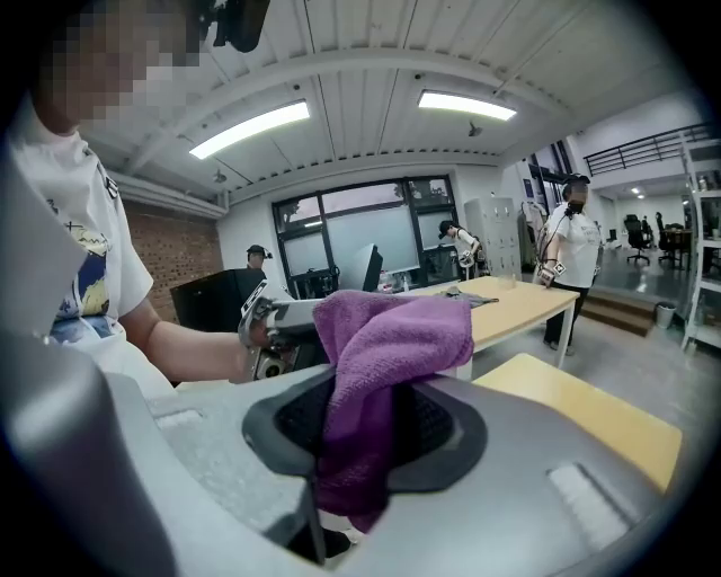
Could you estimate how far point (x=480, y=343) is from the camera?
It's roughly 62.4 centimetres from the lens.
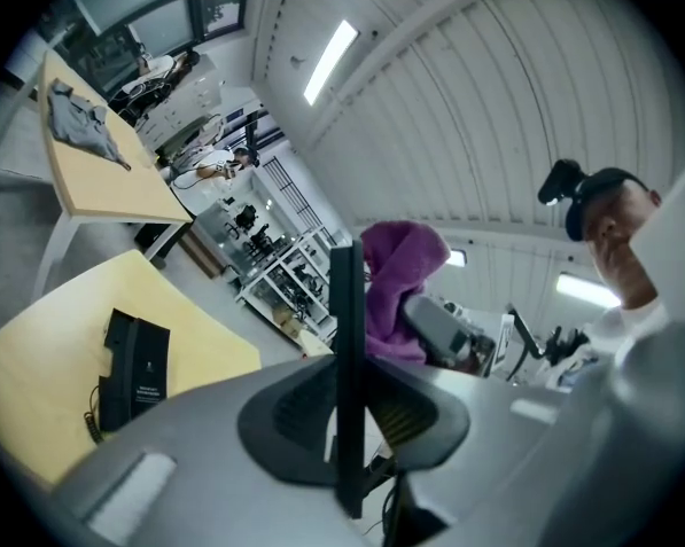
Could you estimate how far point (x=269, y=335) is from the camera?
It's roughly 266.5 centimetres from the lens.
